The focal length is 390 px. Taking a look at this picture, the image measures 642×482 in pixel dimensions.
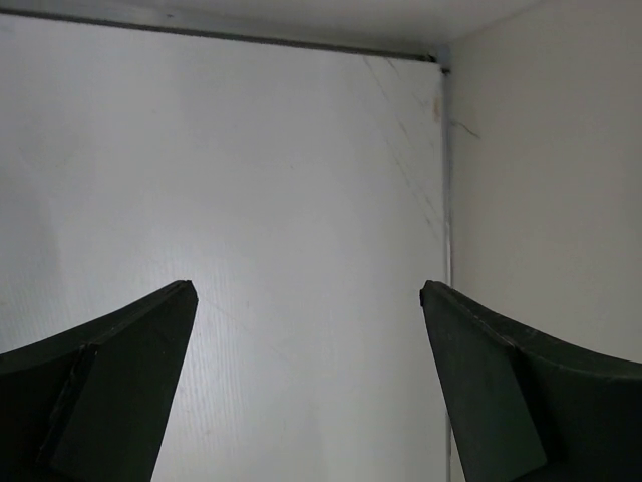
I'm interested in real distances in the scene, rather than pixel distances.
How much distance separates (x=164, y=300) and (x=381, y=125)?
397mm

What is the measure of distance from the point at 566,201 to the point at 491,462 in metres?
0.430

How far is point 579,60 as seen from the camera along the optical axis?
1.324ft

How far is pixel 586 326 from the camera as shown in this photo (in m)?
0.439

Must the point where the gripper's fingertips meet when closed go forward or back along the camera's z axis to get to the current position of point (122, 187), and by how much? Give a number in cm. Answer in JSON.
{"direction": "forward", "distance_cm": 16.9}

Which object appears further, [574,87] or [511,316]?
[511,316]

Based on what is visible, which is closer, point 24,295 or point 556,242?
point 24,295

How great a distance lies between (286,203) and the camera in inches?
15.97

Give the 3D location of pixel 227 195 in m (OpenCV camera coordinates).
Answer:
(-0.091, -0.048, 0.369)

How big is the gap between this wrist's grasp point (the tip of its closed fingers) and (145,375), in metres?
0.063

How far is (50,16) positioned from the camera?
286 millimetres

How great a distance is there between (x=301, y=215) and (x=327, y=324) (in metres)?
0.132

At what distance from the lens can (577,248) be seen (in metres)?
0.434

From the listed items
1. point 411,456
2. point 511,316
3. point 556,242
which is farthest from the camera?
point 411,456

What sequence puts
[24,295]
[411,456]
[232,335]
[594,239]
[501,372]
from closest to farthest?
1. [501,372]
2. [24,295]
3. [232,335]
4. [594,239]
5. [411,456]

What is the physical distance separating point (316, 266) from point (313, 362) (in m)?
0.111

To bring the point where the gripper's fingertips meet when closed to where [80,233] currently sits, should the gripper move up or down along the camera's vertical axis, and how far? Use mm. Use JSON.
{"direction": "up", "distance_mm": 27}

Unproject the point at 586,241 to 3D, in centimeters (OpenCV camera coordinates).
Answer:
(28.7, -0.6, 42.5)

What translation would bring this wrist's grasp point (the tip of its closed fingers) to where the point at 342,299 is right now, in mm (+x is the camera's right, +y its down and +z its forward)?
(28, 46, 314)

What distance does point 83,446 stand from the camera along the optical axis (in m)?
0.080

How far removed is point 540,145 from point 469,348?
43.3 cm

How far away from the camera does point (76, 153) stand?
29.8cm

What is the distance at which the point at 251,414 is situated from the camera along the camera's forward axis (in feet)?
1.352

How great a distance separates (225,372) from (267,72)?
11.63 inches

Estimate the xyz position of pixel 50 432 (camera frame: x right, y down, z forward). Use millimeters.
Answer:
(-49, 33, 70)

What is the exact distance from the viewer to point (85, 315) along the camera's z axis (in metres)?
0.315
